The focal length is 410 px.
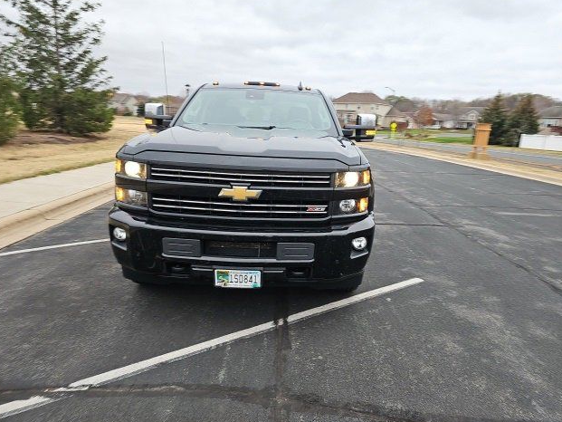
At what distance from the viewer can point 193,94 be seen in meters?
4.94

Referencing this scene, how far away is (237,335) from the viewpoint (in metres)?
3.14

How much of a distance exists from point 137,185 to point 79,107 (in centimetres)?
1942

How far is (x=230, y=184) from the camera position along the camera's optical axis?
9.96 ft

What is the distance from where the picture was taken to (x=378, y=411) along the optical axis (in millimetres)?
2379

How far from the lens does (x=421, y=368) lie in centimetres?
282

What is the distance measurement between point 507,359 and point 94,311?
3.24 metres

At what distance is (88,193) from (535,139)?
45641mm

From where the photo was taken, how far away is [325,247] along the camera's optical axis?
3.11 metres

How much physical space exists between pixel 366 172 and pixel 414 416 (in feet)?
5.70

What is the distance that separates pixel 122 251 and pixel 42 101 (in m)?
19.2

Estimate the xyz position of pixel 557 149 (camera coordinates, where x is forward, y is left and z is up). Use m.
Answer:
(39.30, -26.33, 5.83)

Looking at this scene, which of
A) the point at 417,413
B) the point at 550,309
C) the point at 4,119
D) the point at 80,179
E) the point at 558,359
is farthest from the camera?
the point at 4,119

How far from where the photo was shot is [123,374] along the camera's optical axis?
264 centimetres

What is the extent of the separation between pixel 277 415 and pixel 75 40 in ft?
71.1

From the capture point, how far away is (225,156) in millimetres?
3053

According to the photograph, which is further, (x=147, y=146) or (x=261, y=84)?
(x=261, y=84)

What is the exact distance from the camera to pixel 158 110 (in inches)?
186

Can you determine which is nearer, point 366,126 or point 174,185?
point 174,185

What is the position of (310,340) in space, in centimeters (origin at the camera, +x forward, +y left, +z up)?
(313, -23, -97)

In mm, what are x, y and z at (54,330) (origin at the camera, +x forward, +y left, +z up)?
(3158, 1719, -911)

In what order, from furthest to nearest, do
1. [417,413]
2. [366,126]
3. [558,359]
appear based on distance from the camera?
[366,126] > [558,359] > [417,413]

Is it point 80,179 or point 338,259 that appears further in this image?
point 80,179
